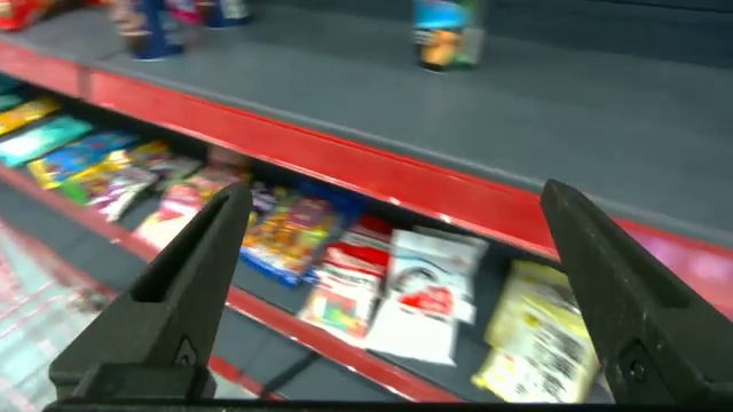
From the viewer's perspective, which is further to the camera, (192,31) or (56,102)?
(56,102)

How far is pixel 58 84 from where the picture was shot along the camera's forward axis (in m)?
0.47

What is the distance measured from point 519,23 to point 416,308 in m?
0.44

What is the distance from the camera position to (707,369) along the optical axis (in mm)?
64

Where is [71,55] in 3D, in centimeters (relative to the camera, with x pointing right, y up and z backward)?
(-35.5, 18.0, -45.2)

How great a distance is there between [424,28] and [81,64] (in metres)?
0.39

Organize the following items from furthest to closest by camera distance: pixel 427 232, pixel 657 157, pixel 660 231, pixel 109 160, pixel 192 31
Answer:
pixel 109 160
pixel 427 232
pixel 192 31
pixel 657 157
pixel 660 231

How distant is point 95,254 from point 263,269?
3.183 feet

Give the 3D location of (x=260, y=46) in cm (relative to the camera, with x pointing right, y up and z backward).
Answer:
(-13.6, 20.3, -48.1)

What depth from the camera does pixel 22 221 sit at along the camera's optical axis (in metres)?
1.43

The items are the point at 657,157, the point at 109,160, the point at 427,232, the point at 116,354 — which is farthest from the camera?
the point at 109,160

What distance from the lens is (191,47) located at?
18.72 inches

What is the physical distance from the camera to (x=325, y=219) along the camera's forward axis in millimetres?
789

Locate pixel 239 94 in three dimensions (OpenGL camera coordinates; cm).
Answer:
(-12.4, 10.8, -36.9)

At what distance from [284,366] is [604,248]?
1052 mm

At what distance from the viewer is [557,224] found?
0.391 ft

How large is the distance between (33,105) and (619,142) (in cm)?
160.5

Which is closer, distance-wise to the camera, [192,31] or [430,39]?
[430,39]

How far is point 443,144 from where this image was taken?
0.30m

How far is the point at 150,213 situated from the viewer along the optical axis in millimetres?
872

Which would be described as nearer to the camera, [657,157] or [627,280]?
[627,280]

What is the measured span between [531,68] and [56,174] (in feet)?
3.60

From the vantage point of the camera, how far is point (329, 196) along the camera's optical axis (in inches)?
32.98
